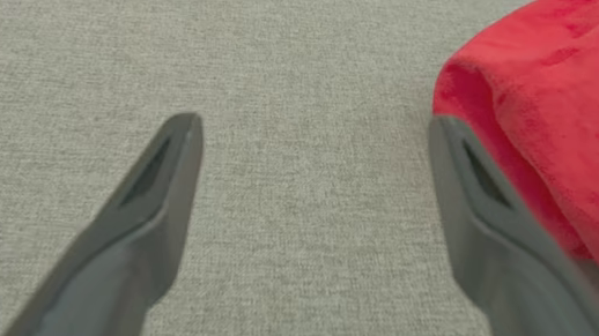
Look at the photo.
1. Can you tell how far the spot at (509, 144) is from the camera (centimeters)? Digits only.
19.8
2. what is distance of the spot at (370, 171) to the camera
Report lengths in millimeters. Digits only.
217
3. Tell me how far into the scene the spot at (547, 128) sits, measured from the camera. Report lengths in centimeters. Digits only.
18.0
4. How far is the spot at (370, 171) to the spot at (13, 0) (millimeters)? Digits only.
191
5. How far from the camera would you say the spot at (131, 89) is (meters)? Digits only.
0.230
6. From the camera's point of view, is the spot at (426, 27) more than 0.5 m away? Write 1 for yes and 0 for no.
0
